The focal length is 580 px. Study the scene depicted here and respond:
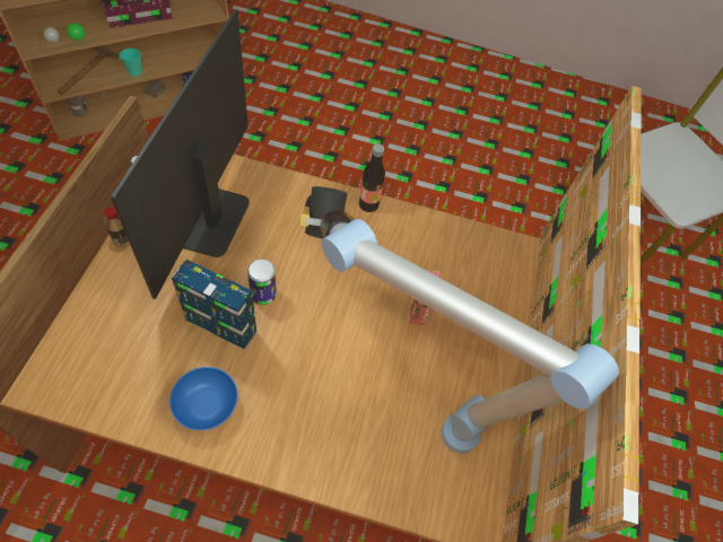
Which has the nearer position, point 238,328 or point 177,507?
point 238,328

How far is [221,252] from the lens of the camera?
61.28 inches

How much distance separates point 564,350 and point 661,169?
1719mm

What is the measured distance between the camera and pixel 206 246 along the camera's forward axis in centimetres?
156.1

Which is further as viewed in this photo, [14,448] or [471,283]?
[14,448]

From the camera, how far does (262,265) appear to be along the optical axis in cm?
141.5

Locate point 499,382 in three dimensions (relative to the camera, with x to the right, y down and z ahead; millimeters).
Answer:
(344, 276, 1446)

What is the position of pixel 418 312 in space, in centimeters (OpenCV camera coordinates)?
(14.2, 10.3, 145.2)

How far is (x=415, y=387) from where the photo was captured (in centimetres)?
141.6

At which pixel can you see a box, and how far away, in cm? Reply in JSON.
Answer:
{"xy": [216, 304], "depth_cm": 128.1}

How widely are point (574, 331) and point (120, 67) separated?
7.677 feet

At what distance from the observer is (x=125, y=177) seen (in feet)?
3.599

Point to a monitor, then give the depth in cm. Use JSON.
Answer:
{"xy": [186, 167], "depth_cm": 136.0}

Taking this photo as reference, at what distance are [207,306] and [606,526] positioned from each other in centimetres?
89.8

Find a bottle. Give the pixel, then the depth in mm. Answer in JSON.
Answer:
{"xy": [373, 181], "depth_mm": 1577}

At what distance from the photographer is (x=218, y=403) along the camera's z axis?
134.3cm

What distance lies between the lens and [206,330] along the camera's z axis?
4.723ft

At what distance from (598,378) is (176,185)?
3.189ft

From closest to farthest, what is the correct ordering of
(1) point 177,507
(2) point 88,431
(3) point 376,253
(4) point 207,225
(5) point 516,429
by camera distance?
1. (3) point 376,253
2. (2) point 88,431
3. (5) point 516,429
4. (4) point 207,225
5. (1) point 177,507

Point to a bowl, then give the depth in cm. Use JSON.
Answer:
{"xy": [203, 399], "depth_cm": 134.6}

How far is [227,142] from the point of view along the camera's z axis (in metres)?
1.586
